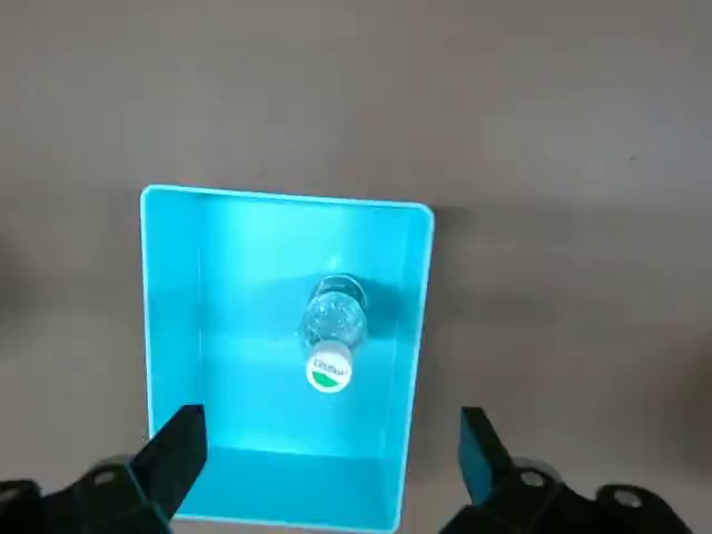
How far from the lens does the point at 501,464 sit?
0.344ft

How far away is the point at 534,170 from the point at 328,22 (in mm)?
249

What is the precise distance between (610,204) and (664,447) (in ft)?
0.987

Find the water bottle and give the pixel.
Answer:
(335, 323)

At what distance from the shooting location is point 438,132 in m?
0.430

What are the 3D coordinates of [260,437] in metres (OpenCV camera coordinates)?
(-0.115, 0.195, 0.509)

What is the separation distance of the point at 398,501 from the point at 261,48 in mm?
459

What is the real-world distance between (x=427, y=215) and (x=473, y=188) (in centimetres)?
11.9

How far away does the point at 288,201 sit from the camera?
44.8cm

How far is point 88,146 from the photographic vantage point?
43.9cm

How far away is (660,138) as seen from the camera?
0.427 m

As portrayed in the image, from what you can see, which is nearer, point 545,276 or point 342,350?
point 342,350

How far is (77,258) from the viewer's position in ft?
1.528

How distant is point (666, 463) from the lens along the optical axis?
508 mm

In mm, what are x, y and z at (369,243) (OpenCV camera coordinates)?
(13, -32, 456)

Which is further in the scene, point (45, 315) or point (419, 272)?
point (45, 315)

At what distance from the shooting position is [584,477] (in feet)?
1.687
